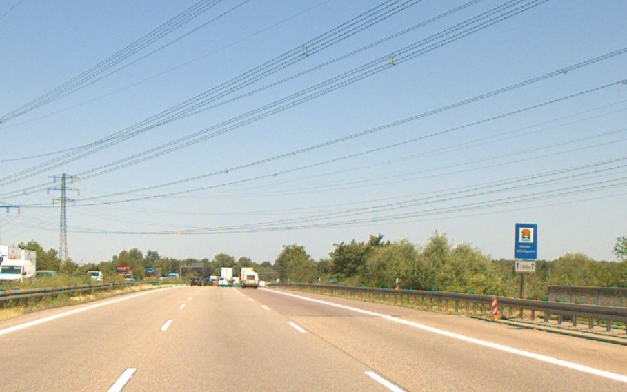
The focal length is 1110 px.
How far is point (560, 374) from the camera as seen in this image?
17.1 m

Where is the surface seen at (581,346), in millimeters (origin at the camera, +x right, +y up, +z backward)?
(5634, -3035, -23762)

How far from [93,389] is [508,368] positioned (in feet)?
23.7

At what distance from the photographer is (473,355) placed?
20851 mm

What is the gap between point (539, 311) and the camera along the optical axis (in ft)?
124

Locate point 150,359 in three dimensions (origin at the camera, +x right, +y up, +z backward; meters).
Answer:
(-2.84, -2.69, -19.06)

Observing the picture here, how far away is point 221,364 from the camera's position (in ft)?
60.0

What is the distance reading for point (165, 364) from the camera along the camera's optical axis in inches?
714

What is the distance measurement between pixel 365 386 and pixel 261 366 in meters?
3.42

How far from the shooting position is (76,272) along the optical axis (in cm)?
6021

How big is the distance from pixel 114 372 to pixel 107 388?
2401mm

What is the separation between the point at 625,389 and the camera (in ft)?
49.6

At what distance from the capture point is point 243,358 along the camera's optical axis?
1947 cm

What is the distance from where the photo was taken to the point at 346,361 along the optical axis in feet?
62.4

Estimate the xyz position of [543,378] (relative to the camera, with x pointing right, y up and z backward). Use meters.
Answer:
(3.39, -2.57, -16.59)

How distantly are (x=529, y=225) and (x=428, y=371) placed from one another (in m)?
24.4

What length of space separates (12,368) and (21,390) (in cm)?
321
